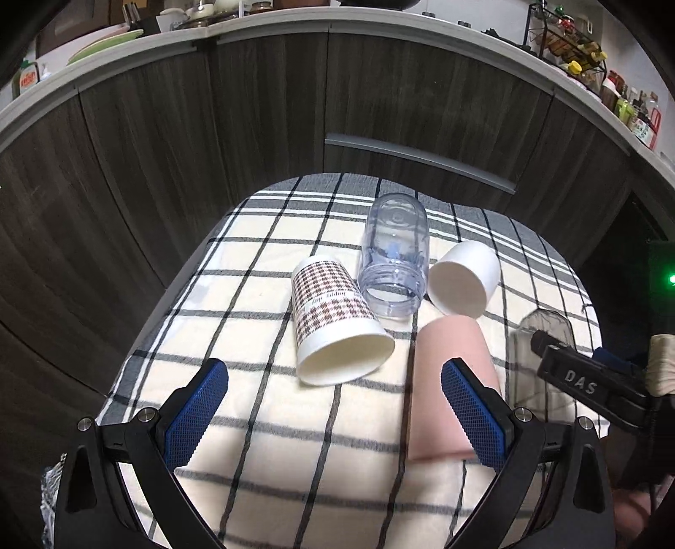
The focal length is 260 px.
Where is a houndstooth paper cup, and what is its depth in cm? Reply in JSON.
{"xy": [338, 325], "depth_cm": 16.5}
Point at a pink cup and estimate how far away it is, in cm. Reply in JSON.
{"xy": [443, 348], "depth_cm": 17.3}
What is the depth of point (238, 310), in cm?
24.3
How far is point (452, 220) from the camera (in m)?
0.352
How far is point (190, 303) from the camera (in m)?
0.243
